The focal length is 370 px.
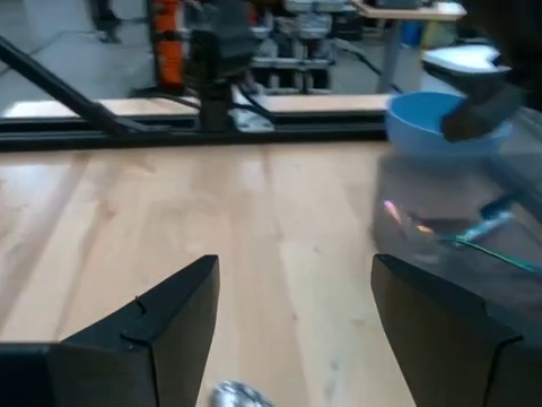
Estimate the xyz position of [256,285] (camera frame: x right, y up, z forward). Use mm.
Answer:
(-13, -75, 333)

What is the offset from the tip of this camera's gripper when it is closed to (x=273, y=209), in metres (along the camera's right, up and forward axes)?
(-0.004, 0.012, 0.312)

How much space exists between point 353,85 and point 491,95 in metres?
2.87

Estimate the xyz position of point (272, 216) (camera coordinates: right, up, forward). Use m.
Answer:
(0.001, -0.015, 0.412)

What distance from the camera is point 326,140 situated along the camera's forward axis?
0.55 m

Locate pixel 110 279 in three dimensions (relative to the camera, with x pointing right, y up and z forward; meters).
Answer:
(-0.148, -0.070, 0.329)

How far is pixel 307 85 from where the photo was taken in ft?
6.98

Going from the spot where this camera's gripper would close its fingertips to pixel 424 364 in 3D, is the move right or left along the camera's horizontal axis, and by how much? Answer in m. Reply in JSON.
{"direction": "right", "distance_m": 0.026}

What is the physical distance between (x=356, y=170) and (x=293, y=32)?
1.74 metres

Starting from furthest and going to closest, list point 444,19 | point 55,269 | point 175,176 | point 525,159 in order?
point 444,19, point 175,176, point 525,159, point 55,269

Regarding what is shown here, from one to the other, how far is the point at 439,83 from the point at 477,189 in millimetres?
1631

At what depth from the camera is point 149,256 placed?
13.95 inches

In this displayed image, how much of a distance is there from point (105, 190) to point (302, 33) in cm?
180.9

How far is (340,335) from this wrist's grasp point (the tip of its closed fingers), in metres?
0.21

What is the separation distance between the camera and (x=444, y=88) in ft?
5.99

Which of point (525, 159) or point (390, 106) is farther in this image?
point (390, 106)

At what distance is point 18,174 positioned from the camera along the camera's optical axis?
0.46 m

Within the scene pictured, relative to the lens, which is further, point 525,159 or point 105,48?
point 105,48

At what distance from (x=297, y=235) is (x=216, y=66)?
0.24 metres

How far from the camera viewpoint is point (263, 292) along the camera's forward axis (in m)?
0.33

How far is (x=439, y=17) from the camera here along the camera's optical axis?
1909 mm

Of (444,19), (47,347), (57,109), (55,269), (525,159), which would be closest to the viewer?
(47,347)

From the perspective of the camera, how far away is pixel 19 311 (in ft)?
0.97

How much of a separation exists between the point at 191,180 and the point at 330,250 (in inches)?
7.84

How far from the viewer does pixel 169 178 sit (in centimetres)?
46.3

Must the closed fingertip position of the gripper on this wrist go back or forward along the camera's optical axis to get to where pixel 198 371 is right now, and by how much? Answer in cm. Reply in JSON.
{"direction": "back", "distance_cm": 2.6}

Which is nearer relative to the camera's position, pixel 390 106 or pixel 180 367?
pixel 180 367
